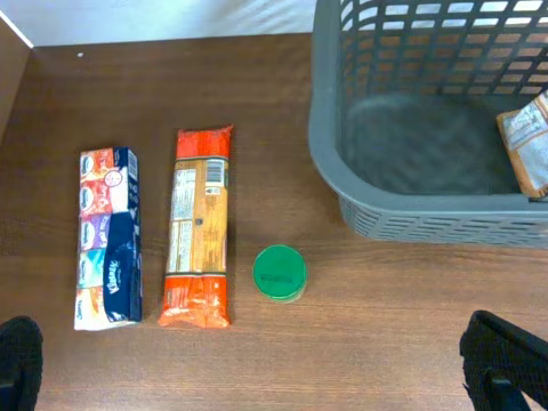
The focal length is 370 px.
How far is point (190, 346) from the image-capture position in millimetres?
514

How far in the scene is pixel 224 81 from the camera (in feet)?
2.155

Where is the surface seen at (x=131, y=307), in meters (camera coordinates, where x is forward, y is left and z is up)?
(0.501, 0.193, -0.139)

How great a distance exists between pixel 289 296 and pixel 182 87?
0.429m

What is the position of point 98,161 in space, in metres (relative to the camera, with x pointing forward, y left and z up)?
(0.561, 0.266, 0.067)

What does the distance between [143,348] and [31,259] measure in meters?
0.239

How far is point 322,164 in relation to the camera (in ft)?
0.915

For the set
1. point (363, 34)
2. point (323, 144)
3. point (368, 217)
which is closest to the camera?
point (323, 144)

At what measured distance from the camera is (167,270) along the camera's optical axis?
53.0cm

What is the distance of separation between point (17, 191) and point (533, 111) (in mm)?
789

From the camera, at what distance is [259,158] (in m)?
0.599

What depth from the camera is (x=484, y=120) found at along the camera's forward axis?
1.796ft

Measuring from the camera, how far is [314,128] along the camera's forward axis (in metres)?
0.289

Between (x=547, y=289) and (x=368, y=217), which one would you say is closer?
(x=368, y=217)

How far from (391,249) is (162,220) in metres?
0.347

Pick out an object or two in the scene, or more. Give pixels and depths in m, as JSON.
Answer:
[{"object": "green-lidded jar", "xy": [280, 272], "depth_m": 0.451}, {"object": "tissue pack", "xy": [109, 239], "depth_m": 0.521}, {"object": "orange packet", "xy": [196, 230], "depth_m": 0.538}]

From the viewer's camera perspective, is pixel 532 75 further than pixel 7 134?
No

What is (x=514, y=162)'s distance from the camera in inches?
19.43
